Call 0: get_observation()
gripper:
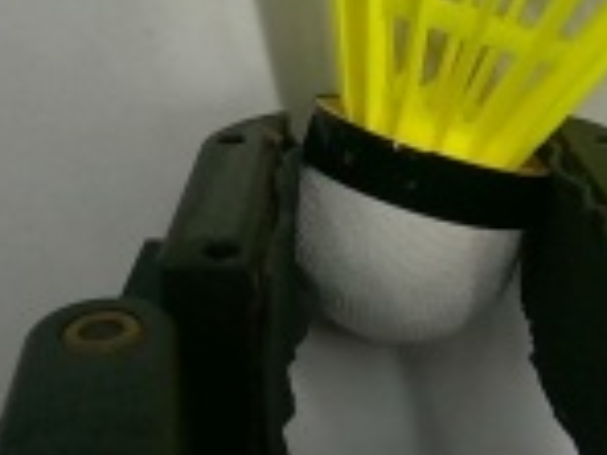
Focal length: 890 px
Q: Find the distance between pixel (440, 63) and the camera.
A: Looks like 84 mm.
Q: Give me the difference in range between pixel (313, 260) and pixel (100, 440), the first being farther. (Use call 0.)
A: 33 mm farther.
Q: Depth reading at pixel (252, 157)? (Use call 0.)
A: About 88 mm from the camera.
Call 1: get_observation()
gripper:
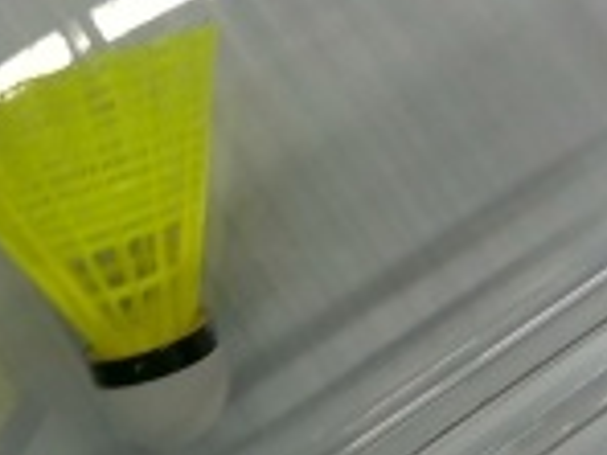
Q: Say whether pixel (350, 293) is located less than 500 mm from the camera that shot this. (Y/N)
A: Y
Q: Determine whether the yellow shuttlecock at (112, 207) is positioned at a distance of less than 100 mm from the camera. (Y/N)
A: N
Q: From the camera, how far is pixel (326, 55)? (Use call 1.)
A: The camera is 210 mm from pixel (326, 55).
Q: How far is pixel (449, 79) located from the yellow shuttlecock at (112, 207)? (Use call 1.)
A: My estimate is 84 mm.
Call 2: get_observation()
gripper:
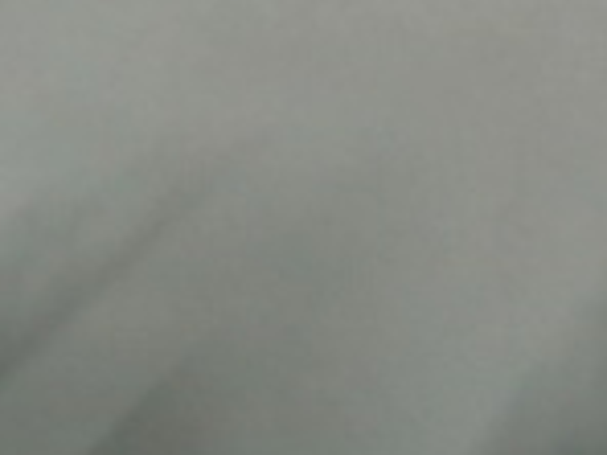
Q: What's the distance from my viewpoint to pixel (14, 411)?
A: 120 mm or so.
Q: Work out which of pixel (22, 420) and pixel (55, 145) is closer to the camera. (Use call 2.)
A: Pixel (22, 420) is in front.
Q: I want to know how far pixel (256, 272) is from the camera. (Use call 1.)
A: Approximately 208 mm.
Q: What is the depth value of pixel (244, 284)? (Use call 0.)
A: 72 mm.
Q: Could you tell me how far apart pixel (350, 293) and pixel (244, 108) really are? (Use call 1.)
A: Best guess: 50 mm.
